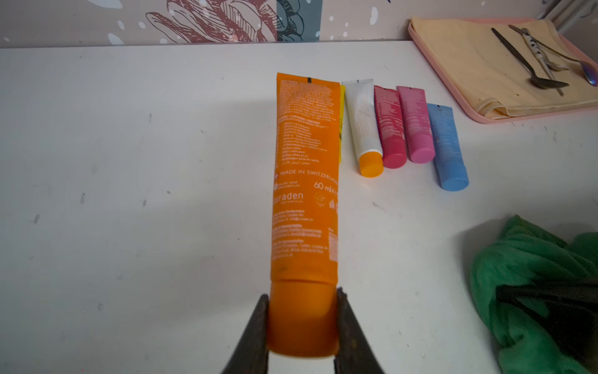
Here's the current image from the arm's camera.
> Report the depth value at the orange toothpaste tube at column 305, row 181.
0.098 metres
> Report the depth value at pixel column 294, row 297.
0.083 metres
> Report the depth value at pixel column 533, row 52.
0.437 metres
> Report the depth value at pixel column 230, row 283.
0.204 metres
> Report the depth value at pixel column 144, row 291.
0.194 metres
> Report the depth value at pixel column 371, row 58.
0.386 metres
